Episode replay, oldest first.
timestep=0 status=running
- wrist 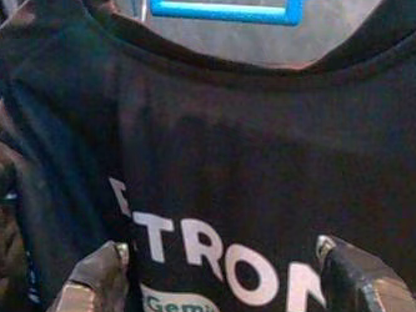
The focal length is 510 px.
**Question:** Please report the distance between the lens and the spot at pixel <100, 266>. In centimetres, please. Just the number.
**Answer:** 9.6

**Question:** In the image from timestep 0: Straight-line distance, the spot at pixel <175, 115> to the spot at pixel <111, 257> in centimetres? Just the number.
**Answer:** 17.7

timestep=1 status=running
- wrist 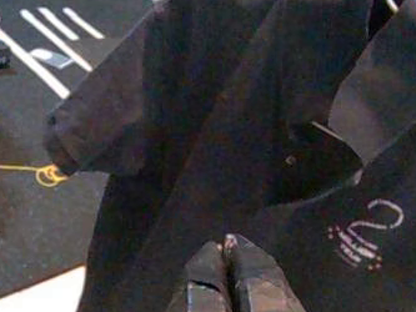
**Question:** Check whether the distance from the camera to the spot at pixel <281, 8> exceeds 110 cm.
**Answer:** No.

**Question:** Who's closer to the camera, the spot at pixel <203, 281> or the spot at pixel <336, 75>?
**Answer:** spot at pixel <203, 281>

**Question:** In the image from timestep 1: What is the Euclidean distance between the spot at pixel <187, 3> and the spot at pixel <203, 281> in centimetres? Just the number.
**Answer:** 43.5

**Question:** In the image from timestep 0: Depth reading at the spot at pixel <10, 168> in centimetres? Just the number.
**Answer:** 29.0

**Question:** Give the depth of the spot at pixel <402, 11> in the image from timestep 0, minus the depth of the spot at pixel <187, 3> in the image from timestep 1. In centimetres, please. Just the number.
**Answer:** -28.1

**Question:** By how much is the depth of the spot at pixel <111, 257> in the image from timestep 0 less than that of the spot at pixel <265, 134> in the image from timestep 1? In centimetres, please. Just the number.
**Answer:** 38.9

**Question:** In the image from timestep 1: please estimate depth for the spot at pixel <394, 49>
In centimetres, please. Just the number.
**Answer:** 42.1

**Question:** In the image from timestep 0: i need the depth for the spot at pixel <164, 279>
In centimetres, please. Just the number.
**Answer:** 31.3

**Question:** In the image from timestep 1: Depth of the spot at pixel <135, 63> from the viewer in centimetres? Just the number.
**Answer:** 51.3

